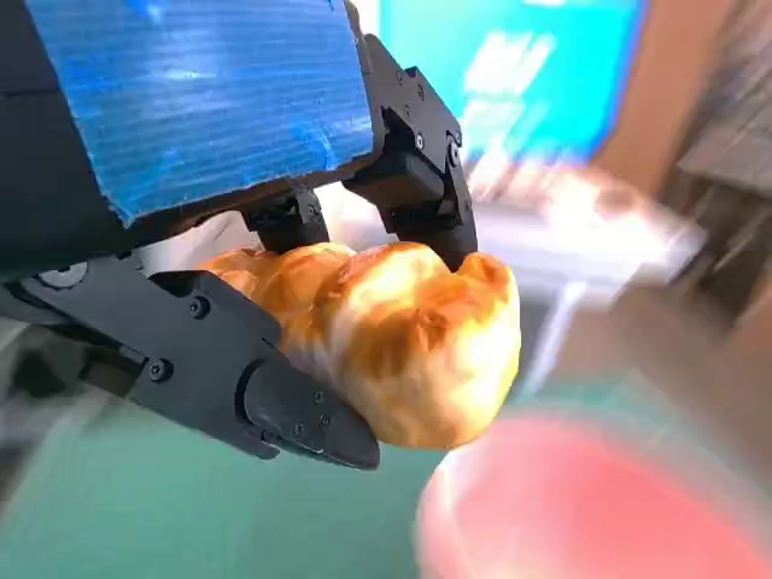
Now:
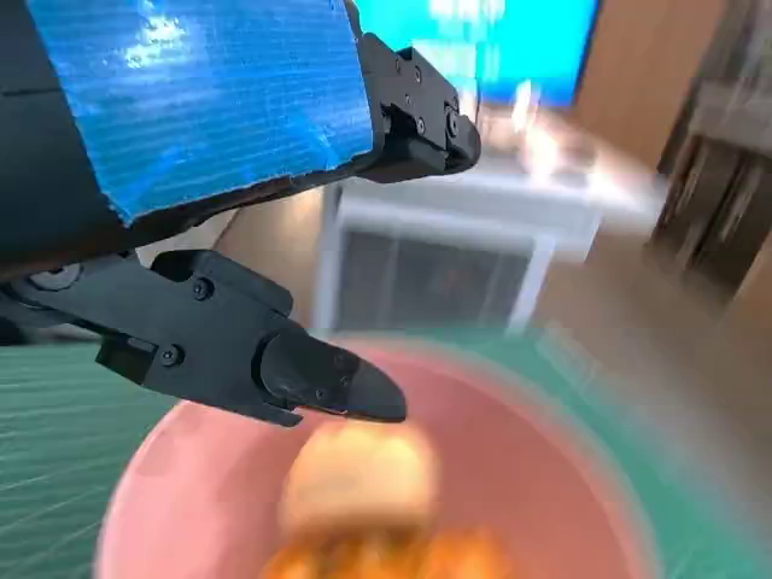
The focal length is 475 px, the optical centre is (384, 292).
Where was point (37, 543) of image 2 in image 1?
out of view
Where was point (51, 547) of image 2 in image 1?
out of view
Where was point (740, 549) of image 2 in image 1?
out of view
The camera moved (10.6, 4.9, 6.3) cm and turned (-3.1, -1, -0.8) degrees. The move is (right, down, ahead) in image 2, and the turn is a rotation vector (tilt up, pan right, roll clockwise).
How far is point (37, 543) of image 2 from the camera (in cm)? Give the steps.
Same point in image 1: out of view, so can't triangulate
Depth ≈ 23.6 cm
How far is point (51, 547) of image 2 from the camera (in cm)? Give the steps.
Same point in image 1: out of view, so can't triangulate
Depth ≈ 23.6 cm
